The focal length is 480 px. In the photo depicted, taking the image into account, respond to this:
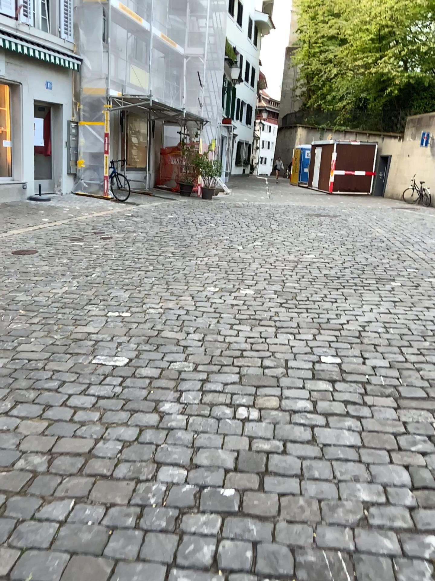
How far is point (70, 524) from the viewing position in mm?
1718

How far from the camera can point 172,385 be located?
2.74m

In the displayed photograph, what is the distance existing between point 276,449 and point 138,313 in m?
2.04

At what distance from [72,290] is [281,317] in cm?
197

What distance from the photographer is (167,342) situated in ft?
11.0

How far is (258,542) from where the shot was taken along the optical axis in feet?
5.40

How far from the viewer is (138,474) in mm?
1985

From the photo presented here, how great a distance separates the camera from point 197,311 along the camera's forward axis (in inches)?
158

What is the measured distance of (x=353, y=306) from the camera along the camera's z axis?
13.8 feet

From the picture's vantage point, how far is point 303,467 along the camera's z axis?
205 cm

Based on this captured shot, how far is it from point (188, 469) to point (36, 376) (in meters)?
1.25

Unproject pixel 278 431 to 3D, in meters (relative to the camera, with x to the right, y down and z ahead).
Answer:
(0.29, 0.68, 2.31)

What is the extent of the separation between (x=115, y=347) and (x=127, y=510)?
1.57 metres

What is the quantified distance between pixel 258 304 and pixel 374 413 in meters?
1.87

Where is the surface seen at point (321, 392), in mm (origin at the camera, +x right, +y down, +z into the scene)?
(579, 581, 2693)

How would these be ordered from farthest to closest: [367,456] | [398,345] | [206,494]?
[398,345]
[367,456]
[206,494]

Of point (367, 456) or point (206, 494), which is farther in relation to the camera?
point (367, 456)

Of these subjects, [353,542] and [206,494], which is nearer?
[353,542]

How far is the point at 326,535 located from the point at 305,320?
2.28m

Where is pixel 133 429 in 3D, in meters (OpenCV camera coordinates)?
(-0.41, 0.67, 2.31)

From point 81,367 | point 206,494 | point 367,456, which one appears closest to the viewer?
point 206,494

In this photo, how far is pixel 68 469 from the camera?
6.61 ft
